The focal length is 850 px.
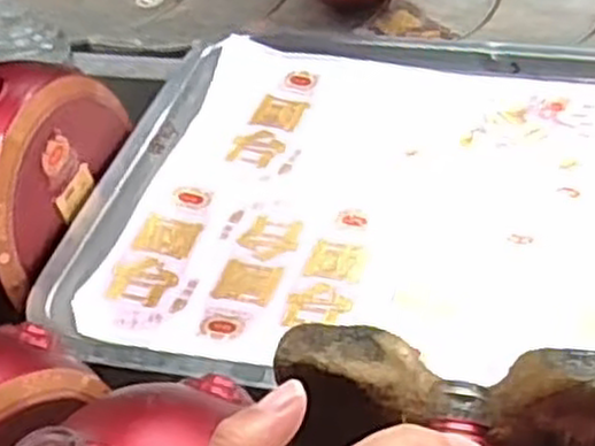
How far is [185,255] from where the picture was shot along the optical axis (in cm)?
44.4

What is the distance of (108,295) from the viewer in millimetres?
424

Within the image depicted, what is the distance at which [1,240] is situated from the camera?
0.409 m

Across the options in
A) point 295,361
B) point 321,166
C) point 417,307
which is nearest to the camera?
point 295,361

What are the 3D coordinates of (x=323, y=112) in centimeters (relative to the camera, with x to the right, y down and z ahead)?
(1.6, -6.4, 50.8)

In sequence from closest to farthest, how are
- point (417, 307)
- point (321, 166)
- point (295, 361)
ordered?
1. point (295, 361)
2. point (417, 307)
3. point (321, 166)

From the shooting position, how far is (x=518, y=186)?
438 millimetres

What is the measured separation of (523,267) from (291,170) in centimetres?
14.6

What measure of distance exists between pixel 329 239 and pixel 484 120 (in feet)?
0.389

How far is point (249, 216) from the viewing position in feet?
1.506

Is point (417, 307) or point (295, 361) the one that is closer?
point (295, 361)

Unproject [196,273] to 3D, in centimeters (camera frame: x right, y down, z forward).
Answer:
(-4.9, 2.6, 43.5)

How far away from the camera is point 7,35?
1.815ft

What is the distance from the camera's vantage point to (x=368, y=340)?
280 mm

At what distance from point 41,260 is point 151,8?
29.0 cm

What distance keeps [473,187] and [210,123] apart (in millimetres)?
161

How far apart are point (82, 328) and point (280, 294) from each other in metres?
0.092

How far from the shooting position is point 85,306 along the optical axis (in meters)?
0.419

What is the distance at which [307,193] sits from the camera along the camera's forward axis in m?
0.464

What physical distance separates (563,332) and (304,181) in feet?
0.564

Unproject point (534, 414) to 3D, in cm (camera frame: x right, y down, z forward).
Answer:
(7.5, 6.1, 26.0)
